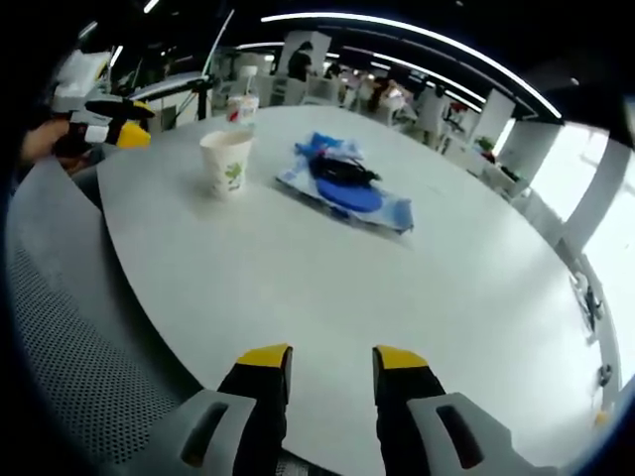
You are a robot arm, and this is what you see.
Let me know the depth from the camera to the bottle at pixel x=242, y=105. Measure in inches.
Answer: 11.5 inches
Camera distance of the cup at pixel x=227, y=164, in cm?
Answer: 22.0 centimetres
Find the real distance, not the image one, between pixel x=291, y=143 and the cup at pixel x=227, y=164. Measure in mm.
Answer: 270 millimetres
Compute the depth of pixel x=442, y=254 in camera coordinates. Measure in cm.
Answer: 29.4 centimetres
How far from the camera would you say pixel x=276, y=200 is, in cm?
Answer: 28.1 centimetres
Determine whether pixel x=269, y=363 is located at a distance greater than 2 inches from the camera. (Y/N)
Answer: Y
